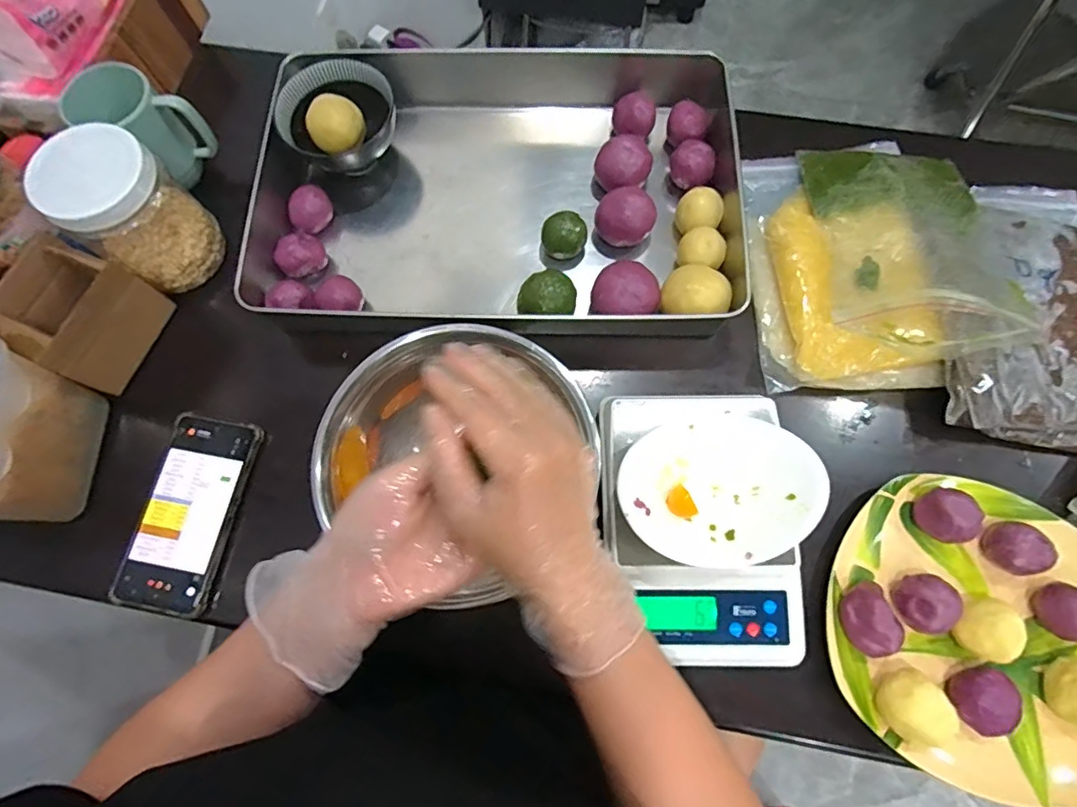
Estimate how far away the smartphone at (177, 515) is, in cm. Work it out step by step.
Edges: (219, 419), (157, 612)
Physical size parallel to the image plane ~ 17.4 cm
Size in the image = sqrt((219 - 157)**2 + (612 - 419)**2) = 203 px
Focal length ~ 540 px
Distance = focal length * physical size / size in the image = 540 * 17.4 / 203 = 46.3 cm
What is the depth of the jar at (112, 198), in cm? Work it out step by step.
Edges: (49, 138), (199, 286)
Physical size parallel to the image plane ~ 18.7 cm
Size in the image = sqrt((199 - 49)**2 + (286 - 138)**2) = 211 px
Distance = focal length * physical size / size in the image = 540 * 18.7 / 211 = 47.9 cm
